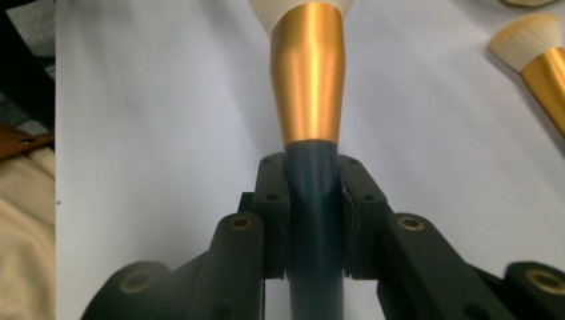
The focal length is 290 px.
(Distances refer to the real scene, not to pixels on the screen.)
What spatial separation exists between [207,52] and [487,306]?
215 millimetres

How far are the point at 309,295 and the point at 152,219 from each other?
0.121 m

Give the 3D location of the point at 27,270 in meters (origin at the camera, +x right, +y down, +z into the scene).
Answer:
(-0.182, 0.079, 0.206)

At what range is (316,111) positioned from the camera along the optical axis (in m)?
0.078

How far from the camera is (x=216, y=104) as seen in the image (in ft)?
0.633

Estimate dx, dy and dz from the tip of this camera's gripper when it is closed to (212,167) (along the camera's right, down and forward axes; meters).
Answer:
(-0.050, -0.002, 0.061)

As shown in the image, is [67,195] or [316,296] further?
[67,195]

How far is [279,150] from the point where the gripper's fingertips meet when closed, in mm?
63

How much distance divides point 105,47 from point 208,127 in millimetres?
123

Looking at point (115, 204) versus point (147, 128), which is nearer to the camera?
point (115, 204)

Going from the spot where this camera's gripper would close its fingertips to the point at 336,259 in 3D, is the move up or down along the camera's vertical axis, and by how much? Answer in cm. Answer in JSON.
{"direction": "down", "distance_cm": 1.9}

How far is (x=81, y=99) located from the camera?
208 mm

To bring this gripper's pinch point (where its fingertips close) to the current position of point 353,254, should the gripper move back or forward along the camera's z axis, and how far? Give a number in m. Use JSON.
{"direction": "back", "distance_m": 0.041}

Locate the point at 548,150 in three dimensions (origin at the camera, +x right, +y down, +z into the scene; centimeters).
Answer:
(14.4, -0.5, 15.5)

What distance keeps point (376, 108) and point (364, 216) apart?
12.5 cm

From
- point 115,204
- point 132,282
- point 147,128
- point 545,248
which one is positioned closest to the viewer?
point 132,282

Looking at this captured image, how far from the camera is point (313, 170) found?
73 millimetres

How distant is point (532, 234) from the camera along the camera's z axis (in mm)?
139

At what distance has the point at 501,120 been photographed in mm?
165

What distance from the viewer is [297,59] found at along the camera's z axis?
81 mm

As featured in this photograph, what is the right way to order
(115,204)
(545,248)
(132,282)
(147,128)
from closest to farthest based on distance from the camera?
(132,282) < (545,248) < (115,204) < (147,128)

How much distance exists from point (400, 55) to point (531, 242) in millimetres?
129

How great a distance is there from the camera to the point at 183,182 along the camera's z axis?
0.563 feet

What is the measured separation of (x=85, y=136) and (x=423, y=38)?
0.781 feet

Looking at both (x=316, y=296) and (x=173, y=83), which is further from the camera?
(x=173, y=83)

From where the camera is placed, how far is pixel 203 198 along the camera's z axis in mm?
166

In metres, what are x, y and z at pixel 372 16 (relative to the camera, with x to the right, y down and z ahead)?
(0.066, -0.104, 0.210)
